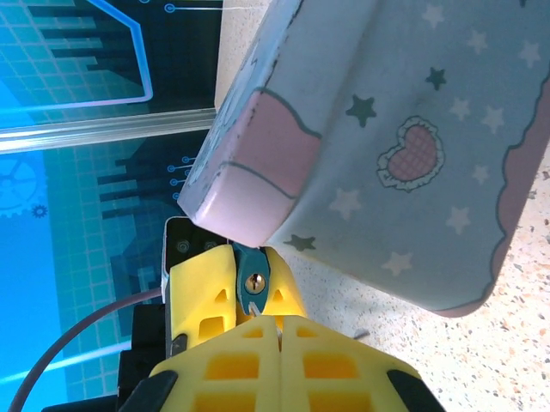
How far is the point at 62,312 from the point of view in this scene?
690 millimetres

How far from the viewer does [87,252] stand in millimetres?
735

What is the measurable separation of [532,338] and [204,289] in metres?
0.141

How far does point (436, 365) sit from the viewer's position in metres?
0.208

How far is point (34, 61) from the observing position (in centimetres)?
60.3

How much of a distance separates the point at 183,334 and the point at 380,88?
0.111m

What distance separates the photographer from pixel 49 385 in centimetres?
64.6

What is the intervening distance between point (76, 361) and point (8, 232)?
1.024ft

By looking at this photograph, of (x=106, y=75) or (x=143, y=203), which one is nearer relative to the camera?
(x=106, y=75)

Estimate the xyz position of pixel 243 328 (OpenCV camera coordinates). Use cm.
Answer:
(-0.8, 2.9, 8.2)

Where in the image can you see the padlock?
(254, 281)

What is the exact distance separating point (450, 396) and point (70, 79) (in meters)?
0.783

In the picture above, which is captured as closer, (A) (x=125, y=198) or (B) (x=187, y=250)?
(B) (x=187, y=250)

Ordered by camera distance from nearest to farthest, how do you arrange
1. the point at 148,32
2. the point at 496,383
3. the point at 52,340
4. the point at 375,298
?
the point at 496,383 → the point at 375,298 → the point at 148,32 → the point at 52,340

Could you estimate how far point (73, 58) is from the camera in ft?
2.026

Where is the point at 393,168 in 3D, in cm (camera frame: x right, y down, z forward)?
(2.8, -1.0, 8.2)

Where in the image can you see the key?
(254, 308)

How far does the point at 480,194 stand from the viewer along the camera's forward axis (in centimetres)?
8.6

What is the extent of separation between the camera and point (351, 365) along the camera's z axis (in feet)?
0.226
